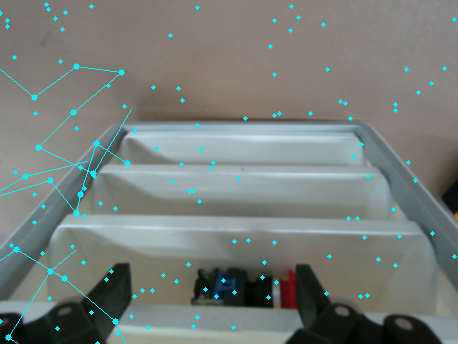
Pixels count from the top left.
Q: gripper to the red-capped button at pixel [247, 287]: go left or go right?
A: right
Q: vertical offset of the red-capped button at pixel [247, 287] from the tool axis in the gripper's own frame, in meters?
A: down by 0.027 m
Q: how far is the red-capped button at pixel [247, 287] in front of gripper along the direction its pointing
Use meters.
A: 0.043 m
